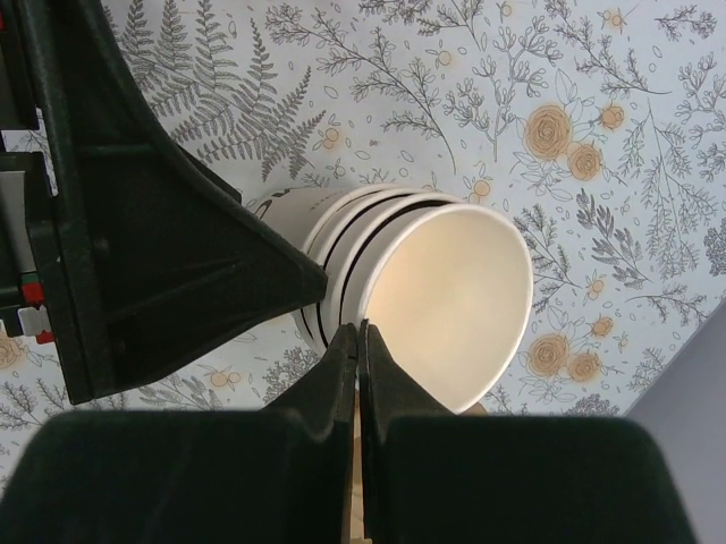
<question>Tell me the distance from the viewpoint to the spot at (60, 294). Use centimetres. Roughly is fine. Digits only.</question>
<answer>10</answer>
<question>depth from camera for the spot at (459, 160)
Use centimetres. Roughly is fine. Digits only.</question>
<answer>32</answer>
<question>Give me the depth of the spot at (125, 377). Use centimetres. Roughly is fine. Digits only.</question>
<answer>12</answer>
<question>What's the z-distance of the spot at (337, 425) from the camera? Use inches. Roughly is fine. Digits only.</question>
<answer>3</answer>
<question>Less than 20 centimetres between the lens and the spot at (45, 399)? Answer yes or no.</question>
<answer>no</answer>
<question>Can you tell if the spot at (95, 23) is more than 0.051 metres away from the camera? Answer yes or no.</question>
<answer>yes</answer>
